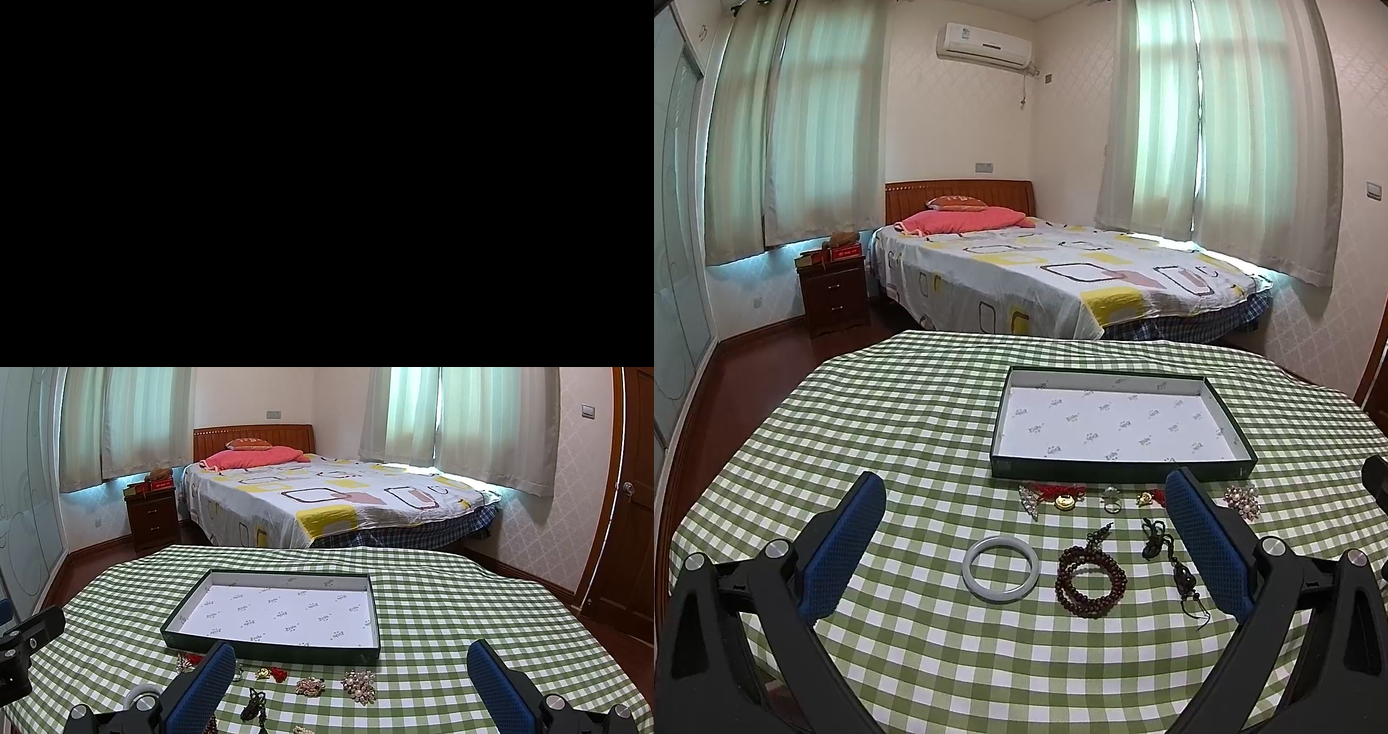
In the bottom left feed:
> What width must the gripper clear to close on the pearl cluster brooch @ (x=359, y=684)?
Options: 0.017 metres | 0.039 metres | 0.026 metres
0.039 metres
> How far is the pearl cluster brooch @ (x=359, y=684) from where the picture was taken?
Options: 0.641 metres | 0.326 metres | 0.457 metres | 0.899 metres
0.326 metres
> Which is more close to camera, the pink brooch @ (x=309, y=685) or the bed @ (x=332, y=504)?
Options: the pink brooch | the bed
the pink brooch
